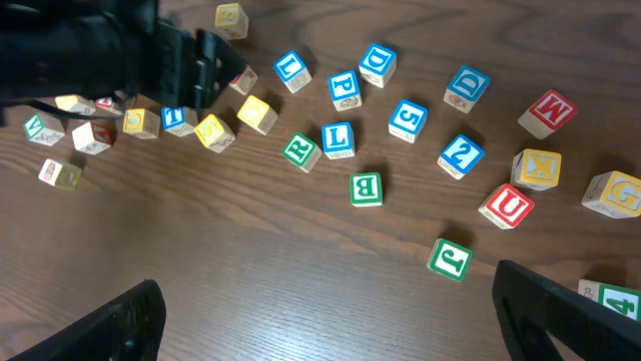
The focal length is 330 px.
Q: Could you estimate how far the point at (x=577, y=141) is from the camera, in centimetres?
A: 31.4
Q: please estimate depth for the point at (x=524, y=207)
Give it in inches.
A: 11.3
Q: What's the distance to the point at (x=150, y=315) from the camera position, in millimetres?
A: 89
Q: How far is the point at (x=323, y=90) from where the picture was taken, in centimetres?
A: 38.6
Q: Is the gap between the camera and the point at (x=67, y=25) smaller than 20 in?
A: Yes
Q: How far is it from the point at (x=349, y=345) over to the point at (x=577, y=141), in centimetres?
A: 30.2
